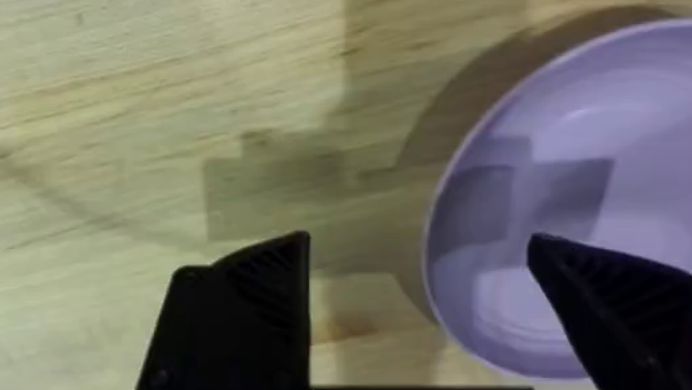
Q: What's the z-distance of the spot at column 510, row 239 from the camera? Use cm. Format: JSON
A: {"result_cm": 23.9}
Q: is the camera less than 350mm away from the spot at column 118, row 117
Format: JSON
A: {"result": true}
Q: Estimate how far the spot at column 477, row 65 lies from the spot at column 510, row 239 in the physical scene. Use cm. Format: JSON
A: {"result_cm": 8.5}
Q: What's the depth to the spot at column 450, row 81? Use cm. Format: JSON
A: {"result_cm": 20.7}
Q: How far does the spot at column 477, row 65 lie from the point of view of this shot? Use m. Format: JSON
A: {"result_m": 0.206}
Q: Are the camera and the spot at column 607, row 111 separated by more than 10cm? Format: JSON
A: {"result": true}
